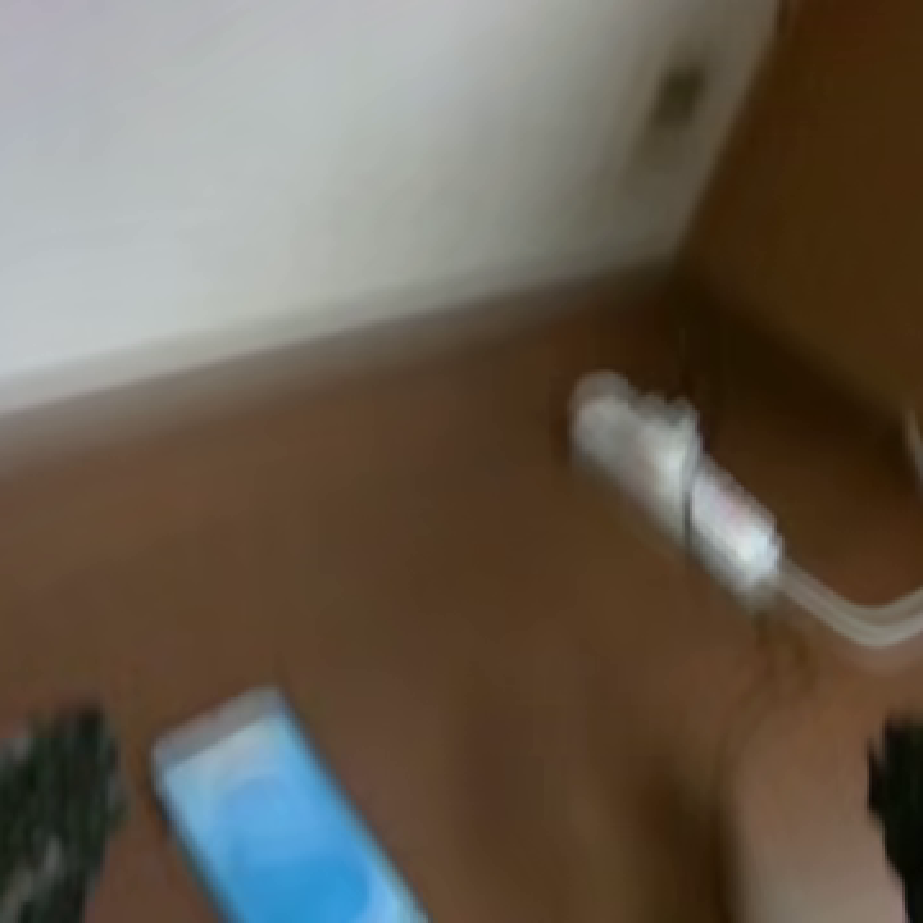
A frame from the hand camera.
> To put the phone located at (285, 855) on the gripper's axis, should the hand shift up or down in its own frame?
Down.
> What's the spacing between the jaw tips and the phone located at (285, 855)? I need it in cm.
37.4 centimetres.
